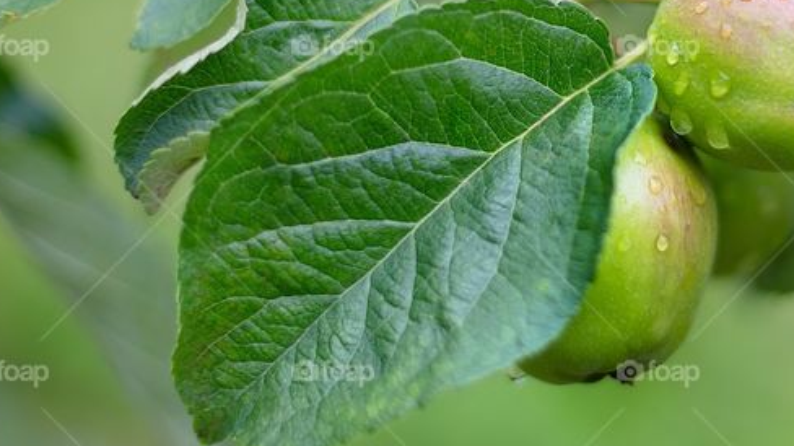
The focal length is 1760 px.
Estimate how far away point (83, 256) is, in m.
0.346
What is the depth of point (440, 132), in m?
0.236
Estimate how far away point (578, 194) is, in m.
0.233
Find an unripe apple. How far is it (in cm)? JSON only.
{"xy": [640, 266], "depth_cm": 23.9}
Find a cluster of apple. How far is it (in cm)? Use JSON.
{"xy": [723, 139], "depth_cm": 24.2}
